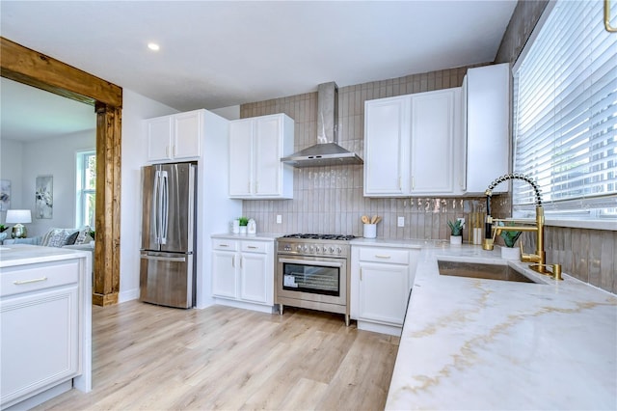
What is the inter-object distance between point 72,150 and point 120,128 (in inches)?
126

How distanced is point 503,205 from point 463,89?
3.45ft

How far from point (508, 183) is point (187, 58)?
3072mm

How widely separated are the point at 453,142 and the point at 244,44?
211cm

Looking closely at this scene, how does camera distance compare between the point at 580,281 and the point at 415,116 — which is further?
the point at 415,116

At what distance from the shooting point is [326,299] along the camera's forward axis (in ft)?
9.80

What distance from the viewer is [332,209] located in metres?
3.55

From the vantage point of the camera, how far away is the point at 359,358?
2268mm

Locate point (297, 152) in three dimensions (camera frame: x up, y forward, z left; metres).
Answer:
(0.62, 3.45, 0.13)

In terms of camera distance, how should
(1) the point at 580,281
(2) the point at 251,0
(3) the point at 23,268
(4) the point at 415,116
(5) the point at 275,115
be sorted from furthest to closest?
(5) the point at 275,115
(4) the point at 415,116
(2) the point at 251,0
(3) the point at 23,268
(1) the point at 580,281

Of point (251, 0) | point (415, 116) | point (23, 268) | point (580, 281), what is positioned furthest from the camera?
point (415, 116)

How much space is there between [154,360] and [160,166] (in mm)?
2168

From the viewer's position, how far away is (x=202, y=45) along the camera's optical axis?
266 cm

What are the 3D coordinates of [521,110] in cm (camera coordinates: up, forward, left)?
(66, 203, -147)

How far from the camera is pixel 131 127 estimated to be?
369cm

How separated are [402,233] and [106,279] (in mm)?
3433

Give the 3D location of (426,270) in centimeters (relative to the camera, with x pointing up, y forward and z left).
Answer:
(-31, 139, -56)

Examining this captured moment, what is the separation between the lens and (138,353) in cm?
228

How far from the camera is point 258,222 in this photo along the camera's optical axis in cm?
398

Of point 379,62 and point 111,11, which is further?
point 379,62

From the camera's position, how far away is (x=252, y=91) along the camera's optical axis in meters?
3.67

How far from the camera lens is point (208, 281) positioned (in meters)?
3.49
